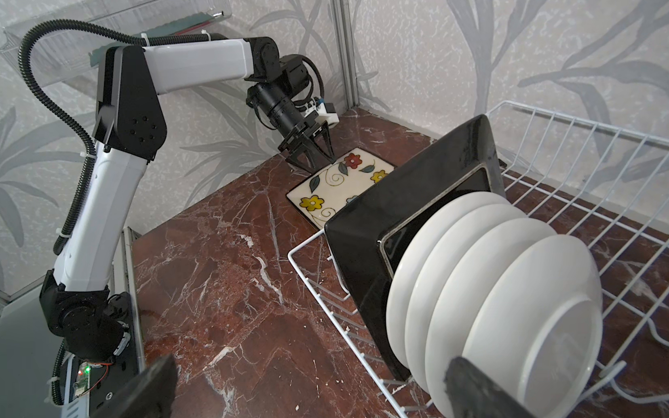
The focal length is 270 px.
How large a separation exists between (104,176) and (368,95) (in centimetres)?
70.2

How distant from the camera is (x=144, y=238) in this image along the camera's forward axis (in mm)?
611

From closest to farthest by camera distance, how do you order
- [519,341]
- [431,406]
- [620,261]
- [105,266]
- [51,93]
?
[519,341]
[431,406]
[105,266]
[620,261]
[51,93]

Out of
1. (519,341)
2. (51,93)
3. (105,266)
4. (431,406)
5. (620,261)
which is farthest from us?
(51,93)

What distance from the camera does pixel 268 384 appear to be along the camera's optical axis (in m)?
0.36

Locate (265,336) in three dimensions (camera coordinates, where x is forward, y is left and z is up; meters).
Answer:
(0.410, 0.108, -0.184)

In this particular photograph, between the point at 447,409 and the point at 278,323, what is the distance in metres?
0.26

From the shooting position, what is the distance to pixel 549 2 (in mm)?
431

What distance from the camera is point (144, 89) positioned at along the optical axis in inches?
13.00

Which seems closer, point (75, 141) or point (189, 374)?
point (189, 374)

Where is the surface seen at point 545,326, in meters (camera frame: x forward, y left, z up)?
(0.223, -0.157, -0.084)

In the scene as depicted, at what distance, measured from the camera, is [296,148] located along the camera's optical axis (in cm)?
57.1

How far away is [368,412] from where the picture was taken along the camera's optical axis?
0.33 metres

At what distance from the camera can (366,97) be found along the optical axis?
0.85 metres

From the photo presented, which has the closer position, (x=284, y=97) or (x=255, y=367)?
(x=255, y=367)

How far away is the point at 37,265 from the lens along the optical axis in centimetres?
57.2

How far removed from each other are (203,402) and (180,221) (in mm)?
400

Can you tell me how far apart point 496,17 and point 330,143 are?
13.23 inches

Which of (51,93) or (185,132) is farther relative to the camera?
(185,132)

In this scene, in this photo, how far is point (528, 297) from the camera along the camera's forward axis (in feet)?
0.72

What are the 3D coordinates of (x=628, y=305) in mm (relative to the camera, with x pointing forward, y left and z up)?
(346, -332, -104)

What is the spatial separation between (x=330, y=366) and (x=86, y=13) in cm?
68.1

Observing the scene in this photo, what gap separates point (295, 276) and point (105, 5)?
0.57 meters
